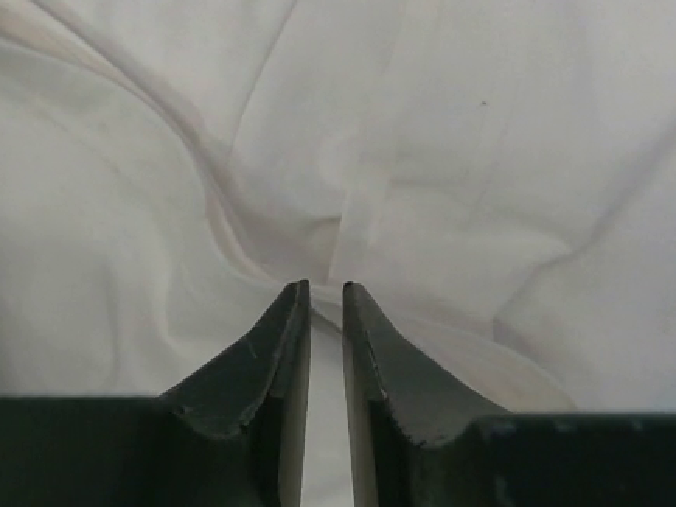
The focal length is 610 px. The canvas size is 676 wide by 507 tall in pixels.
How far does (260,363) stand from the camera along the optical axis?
0.306ft

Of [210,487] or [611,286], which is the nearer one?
[210,487]

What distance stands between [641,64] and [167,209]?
14.1 cm

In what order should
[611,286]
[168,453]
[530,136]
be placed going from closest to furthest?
[168,453] → [530,136] → [611,286]

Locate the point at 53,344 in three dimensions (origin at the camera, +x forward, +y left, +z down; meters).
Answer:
(0.199, 0.093, 0.030)

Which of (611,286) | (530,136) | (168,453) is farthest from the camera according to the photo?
(611,286)

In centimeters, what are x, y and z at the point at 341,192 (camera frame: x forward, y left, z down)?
(17.8, -0.1, -1.8)

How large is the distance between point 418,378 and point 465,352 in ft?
0.314

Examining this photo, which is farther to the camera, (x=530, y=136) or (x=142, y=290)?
(x=142, y=290)

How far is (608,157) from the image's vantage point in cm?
16.5

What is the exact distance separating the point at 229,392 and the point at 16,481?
0.166ft

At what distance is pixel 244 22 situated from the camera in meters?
0.181

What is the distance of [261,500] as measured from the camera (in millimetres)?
66

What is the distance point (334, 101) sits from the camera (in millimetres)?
179

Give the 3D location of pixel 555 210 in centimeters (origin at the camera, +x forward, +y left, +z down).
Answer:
(16.5, -5.9, -1.2)

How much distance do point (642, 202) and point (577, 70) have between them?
0.044 meters

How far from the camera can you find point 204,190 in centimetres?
17.5

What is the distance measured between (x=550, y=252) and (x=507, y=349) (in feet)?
0.106

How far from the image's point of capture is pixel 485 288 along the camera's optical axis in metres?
0.177

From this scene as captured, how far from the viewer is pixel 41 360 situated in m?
0.202

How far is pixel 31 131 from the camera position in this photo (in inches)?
7.25

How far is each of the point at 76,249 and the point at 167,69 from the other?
0.063m
